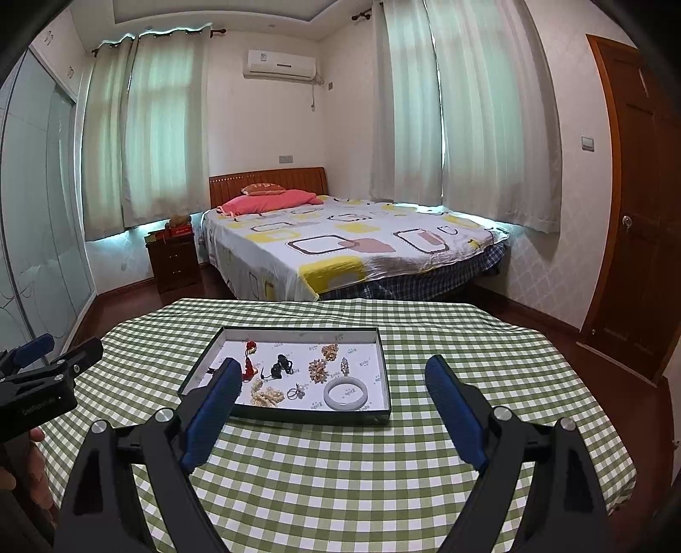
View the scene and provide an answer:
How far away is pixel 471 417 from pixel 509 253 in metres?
1.778

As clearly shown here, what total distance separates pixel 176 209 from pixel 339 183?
1752 millimetres

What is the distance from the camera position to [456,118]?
1.343 meters

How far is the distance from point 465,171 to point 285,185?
1894 millimetres

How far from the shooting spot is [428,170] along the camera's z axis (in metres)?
1.675

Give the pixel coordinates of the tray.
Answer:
(381, 374)

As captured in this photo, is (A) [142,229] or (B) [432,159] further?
(A) [142,229]

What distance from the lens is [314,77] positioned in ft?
7.470

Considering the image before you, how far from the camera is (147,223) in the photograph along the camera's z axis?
1.912 meters

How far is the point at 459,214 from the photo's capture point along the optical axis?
164.9 cm

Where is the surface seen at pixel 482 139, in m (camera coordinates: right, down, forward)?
(0.962, -0.977, 1.248)

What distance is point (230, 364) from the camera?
0.335 feet

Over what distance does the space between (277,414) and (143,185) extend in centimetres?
245.9

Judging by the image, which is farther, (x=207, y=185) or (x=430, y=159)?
(x=207, y=185)

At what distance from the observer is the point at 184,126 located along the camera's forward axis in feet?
5.881

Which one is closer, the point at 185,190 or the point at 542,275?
the point at 542,275

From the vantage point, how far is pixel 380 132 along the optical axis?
191.0 centimetres

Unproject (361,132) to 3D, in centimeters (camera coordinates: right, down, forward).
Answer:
(29.9, -159.2, 222.4)
